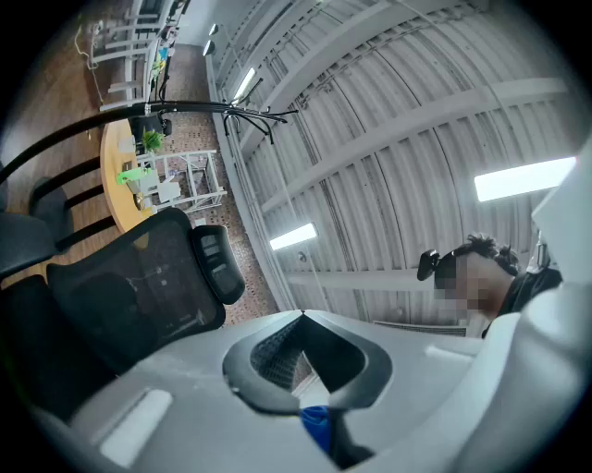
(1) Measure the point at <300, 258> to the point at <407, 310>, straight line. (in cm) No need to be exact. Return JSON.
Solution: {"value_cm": 186}
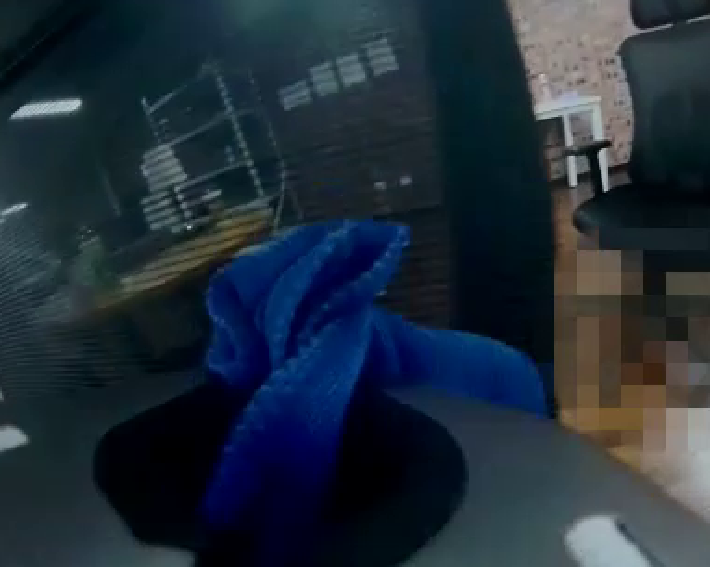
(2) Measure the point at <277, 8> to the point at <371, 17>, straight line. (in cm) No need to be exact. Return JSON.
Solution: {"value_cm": 86}
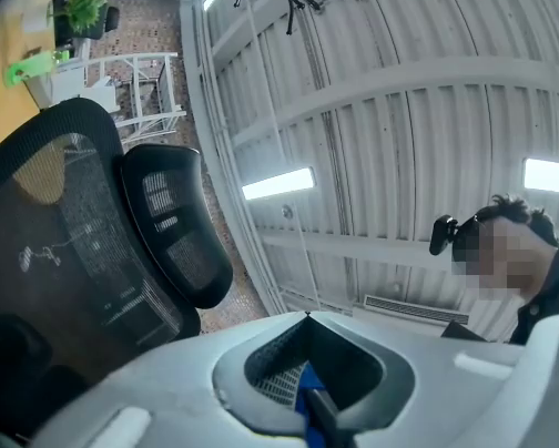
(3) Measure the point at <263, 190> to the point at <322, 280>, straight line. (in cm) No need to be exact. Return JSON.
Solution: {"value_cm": 182}
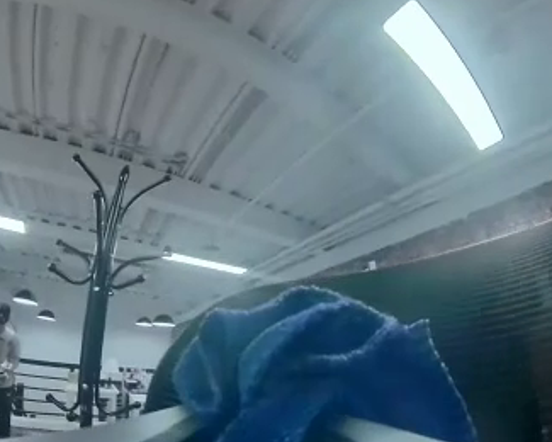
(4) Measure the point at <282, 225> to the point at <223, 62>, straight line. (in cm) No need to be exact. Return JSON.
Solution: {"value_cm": 208}
